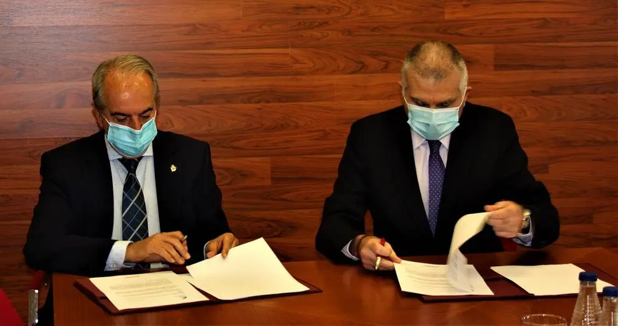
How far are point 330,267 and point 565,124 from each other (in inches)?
91.0

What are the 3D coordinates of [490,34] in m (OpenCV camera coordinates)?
(1.02, -0.72, 4.50)

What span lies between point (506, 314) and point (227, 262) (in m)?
0.96

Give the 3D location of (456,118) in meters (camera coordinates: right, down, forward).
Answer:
(0.60, -0.18, 3.26)

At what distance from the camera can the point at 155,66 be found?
4.26 m

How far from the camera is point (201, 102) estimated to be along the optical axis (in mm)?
4340

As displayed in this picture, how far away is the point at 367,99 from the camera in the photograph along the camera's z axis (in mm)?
4461

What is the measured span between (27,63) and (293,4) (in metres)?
1.43

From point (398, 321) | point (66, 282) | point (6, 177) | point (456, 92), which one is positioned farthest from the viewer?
point (6, 177)

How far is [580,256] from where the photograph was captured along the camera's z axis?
302 cm

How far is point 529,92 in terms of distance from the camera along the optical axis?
4.57m

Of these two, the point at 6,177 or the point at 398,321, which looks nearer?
the point at 398,321

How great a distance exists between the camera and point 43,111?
4.22 meters

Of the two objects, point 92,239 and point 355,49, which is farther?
point 355,49

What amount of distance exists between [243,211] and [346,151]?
47.2 inches

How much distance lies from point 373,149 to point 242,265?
0.90 m

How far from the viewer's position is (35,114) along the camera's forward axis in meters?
4.21

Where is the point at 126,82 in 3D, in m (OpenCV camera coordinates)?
(-0.74, -0.33, 3.25)

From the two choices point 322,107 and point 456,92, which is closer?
point 456,92

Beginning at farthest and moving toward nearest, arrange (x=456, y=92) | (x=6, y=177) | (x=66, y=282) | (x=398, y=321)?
(x=6, y=177) → (x=456, y=92) → (x=66, y=282) → (x=398, y=321)

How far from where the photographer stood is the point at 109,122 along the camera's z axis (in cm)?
327

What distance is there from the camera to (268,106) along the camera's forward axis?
4.39 m

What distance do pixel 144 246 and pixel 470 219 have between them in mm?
1135
